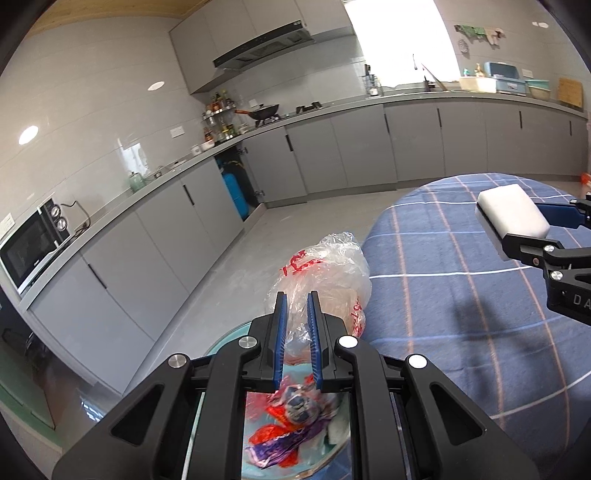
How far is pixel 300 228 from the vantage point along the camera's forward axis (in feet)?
5.659

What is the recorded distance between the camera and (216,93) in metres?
2.082

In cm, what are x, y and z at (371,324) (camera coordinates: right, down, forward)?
(8.0, 8.6, 22.4)

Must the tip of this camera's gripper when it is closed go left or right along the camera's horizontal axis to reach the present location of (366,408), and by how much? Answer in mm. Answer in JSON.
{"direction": "right", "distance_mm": 18}

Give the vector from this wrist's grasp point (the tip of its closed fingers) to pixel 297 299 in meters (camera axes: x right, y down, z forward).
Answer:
(0.001, -0.003, -0.002)

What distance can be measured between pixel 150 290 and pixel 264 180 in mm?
1414

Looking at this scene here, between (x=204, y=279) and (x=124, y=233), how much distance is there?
69.3 centimetres

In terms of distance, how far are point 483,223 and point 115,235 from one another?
1.260 m

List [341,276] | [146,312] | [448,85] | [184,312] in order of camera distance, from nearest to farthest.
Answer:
1. [341,276]
2. [146,312]
3. [184,312]
4. [448,85]

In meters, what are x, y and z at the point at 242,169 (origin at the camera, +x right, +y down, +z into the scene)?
(-0.521, -0.706, 2.074)

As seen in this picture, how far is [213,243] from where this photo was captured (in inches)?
60.23

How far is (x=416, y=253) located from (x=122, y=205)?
3.951 feet

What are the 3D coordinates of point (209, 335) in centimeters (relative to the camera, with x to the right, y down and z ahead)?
(-45.7, 48.8, 107.8)

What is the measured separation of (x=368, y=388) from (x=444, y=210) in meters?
0.396

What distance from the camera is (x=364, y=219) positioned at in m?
1.549

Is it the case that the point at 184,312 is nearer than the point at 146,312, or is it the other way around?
the point at 146,312

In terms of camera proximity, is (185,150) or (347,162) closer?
(347,162)

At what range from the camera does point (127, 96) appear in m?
1.232

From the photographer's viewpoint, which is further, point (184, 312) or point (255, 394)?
point (184, 312)

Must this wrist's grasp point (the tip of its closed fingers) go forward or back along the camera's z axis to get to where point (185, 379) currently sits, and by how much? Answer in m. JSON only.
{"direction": "back", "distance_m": 0.075}

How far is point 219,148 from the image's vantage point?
1.630 m

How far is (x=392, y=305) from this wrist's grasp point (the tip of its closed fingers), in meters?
0.151

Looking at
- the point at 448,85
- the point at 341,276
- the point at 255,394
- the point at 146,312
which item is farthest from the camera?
the point at 448,85

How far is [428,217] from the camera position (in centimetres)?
34.4

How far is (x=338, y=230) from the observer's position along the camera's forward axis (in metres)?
1.533

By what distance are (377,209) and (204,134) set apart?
1.919 meters

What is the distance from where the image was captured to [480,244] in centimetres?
25.8
